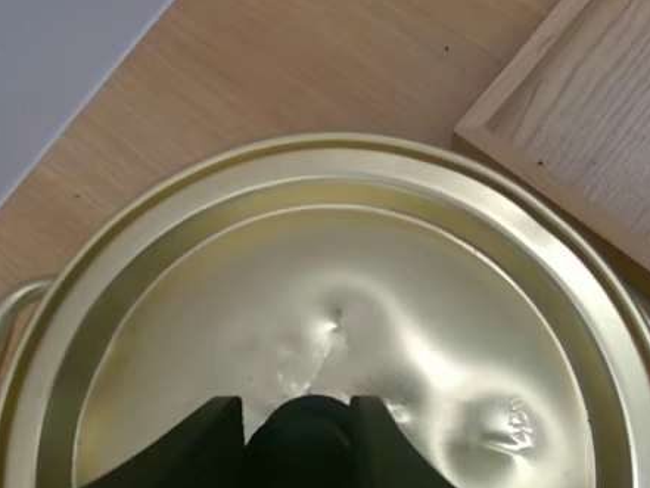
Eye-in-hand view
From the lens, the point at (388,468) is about 8.3 cm away.
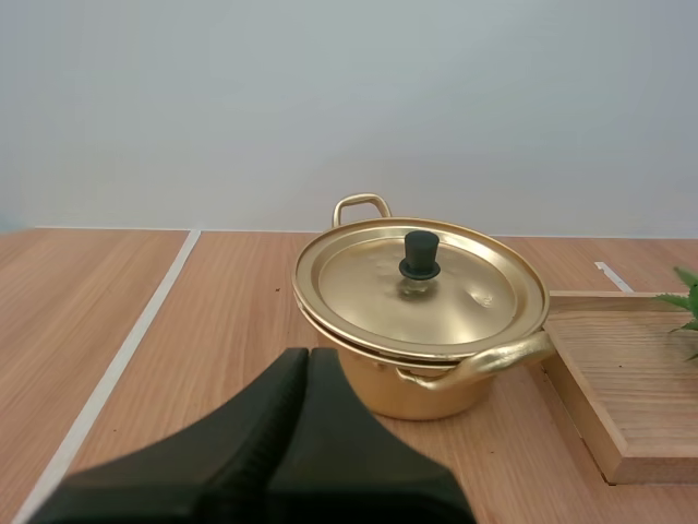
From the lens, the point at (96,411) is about 27.2 cm away.
